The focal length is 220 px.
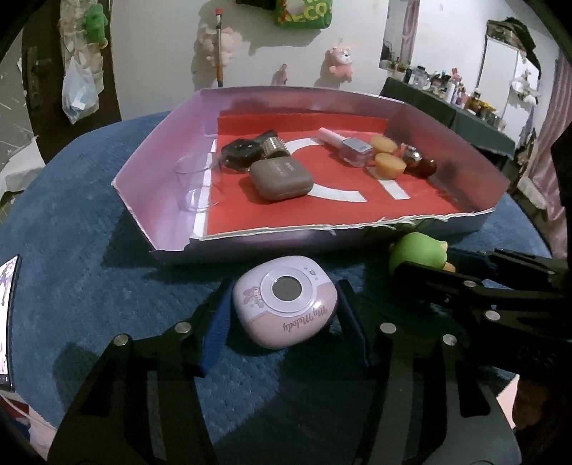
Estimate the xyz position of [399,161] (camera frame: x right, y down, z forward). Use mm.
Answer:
(135, -79, 225)

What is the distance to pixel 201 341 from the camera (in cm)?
6.9

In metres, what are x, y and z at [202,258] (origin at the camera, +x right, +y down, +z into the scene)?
(-0.050, 0.018, 0.127)

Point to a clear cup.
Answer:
(195, 182)

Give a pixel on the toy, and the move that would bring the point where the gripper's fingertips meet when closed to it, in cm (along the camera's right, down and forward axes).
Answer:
(417, 250), offset (8.3, -2.1, -1.2)

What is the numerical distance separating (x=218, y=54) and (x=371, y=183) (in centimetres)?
117.9

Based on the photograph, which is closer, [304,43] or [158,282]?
[158,282]

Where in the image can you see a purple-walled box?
(250,240)

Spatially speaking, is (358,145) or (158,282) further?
(358,145)

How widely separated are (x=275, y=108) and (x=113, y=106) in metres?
1.326

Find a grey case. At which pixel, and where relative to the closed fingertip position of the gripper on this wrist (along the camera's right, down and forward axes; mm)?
[281, 179], offset (-2, -75, 46)

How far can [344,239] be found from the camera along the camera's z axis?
0.129m

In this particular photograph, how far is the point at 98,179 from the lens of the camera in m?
0.206

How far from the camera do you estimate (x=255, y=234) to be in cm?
10.4

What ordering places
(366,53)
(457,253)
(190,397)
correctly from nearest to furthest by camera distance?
(190,397) < (457,253) < (366,53)

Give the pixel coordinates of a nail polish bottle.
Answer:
(352, 150)

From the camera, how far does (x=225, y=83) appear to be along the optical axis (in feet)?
3.588

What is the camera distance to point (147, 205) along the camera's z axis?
12.0 centimetres

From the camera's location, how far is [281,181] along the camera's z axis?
6.87 inches

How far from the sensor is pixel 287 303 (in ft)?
0.319

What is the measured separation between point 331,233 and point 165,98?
4.767 feet
